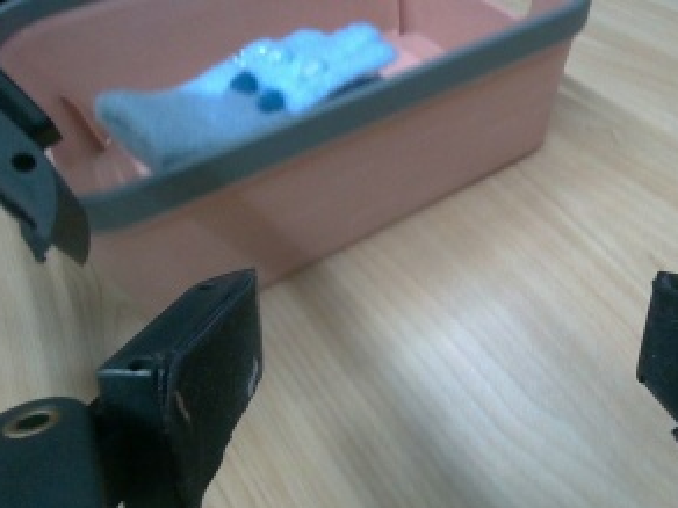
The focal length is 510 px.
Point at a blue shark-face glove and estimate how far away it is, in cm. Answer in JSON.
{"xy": [175, 124], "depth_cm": 20.9}
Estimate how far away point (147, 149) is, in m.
0.201
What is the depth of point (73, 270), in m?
0.265
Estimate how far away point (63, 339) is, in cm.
23.9
